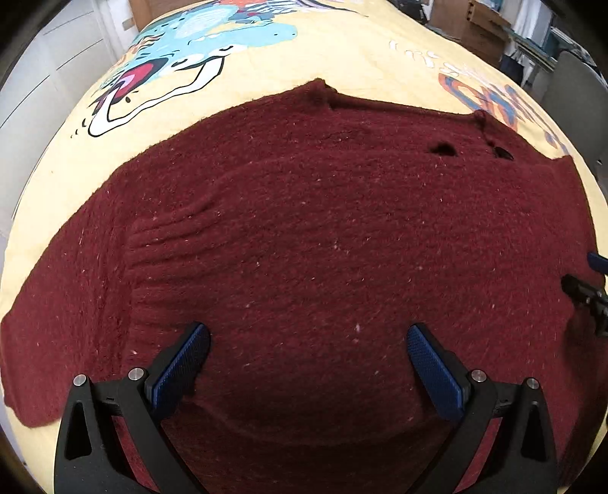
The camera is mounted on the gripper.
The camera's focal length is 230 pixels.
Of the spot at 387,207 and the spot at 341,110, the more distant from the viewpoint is the spot at 341,110.
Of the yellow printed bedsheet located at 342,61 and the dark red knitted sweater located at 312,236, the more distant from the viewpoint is the yellow printed bedsheet.
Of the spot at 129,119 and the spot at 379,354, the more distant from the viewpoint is the spot at 129,119.
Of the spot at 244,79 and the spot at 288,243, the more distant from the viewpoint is the spot at 244,79.
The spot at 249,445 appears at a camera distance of 79 mm.
